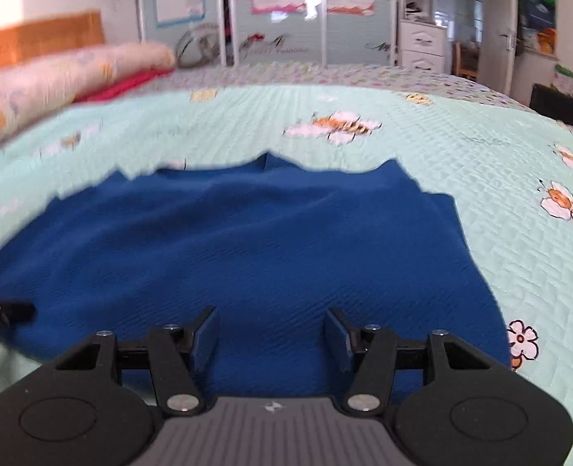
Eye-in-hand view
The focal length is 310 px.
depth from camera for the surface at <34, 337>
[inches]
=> 5.9 in.
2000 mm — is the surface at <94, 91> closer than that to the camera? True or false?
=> True.
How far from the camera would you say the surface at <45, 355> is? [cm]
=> 14.1 cm.
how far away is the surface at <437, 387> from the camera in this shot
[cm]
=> 5.9 cm.
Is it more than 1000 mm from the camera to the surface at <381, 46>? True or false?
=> True.
